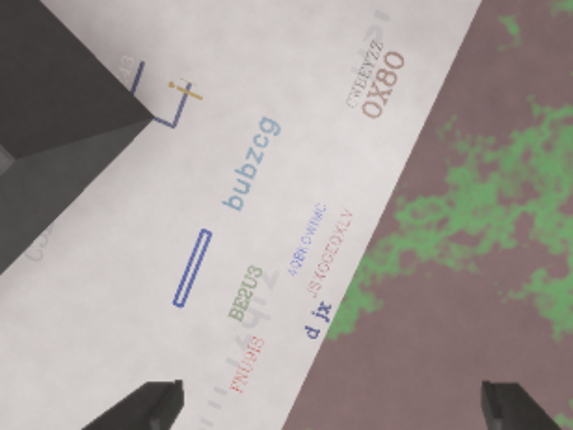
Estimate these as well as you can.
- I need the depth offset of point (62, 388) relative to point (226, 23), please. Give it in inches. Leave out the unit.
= 2.1
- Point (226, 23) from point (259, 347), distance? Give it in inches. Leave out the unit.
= 4.6
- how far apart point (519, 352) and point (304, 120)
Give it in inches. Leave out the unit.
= 4.5
